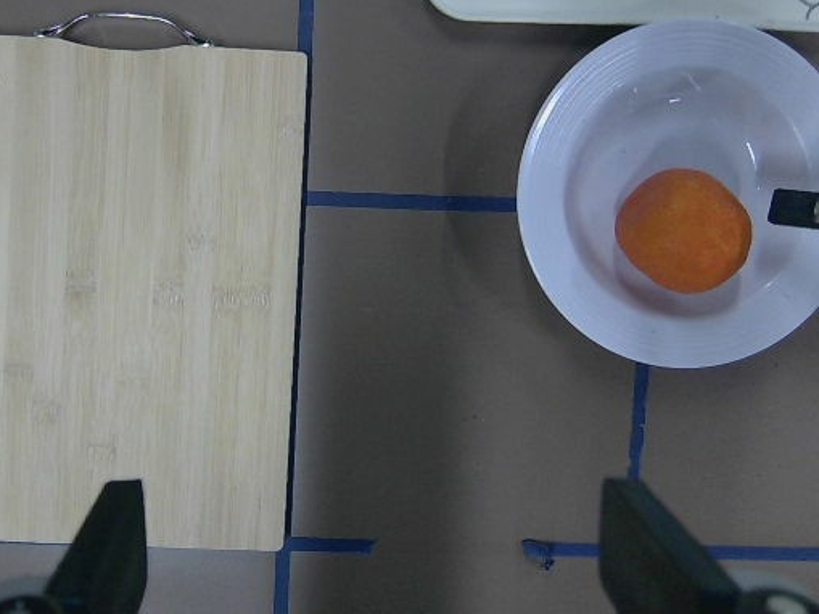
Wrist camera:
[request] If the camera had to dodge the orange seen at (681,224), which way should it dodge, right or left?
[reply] left
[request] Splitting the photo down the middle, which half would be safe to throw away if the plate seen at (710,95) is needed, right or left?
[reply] left
